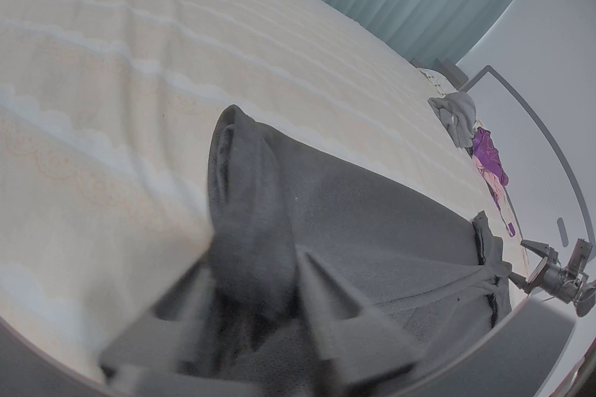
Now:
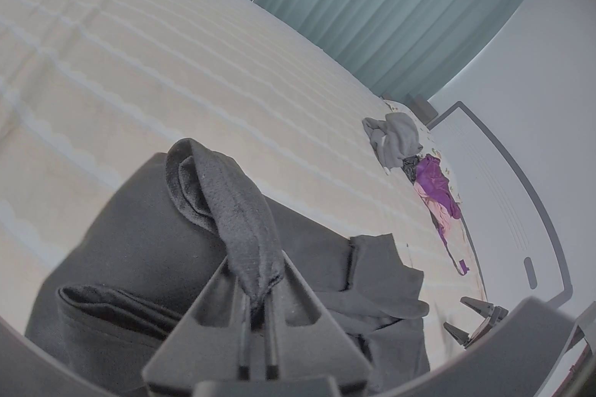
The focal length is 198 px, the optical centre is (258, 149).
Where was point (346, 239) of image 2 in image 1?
[469, 222]
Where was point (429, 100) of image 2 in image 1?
[458, 64]
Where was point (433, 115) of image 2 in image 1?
[464, 80]
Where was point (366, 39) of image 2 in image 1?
[394, 7]
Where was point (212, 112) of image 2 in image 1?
[379, 128]
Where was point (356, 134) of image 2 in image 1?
[433, 118]
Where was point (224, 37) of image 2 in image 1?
[311, 27]
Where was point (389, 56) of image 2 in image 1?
[418, 23]
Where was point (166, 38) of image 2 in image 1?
[279, 35]
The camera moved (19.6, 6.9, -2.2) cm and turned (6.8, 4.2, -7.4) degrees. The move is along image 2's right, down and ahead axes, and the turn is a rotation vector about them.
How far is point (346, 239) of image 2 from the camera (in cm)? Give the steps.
Same point in image 1: (469, 222)
Lens distortion: too large to triangulate
Depth by eye ~ 23.8 cm
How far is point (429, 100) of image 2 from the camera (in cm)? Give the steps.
Same point in image 1: (458, 64)
Lens distortion: too large to triangulate
Depth by eye ~ 139.6 cm
